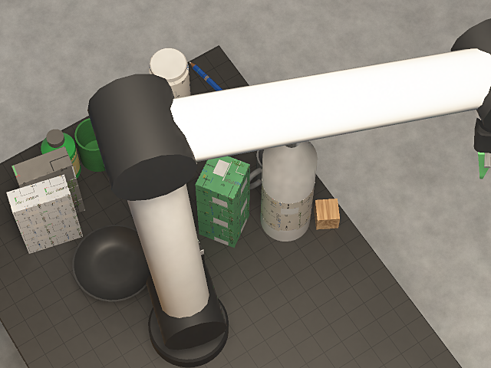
Query: depth of the bottle at [288, 190]
Result: 1.92 m
Query: What distance separates the box at [45, 214] from the camera?
Result: 1.98 m
Query: Now determine: the spot at pixel [186, 103] or the cube at [327, 214], which is farther from the camera?
Result: the cube at [327, 214]
Query: Determine whether the spot at pixel [126, 241] is positioned at a distance of less than 0.95 m from the camera.
Result: no
